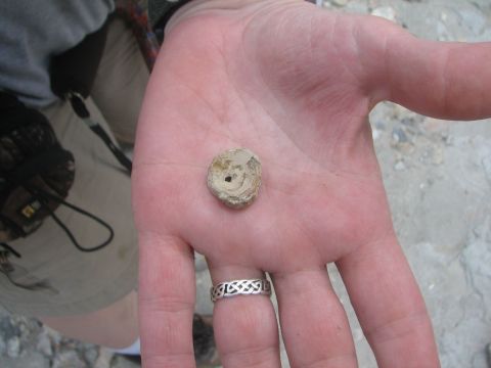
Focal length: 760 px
Prompt: how wide would u say the small stone seen at [235, 177] is
Response: 1.8 cm.

Prompt: The celtic knot ring seen at [240, 288], length end to end?
(A) 2.0 cm (B) 4.2 cm (C) 8.8 cm
Response: A

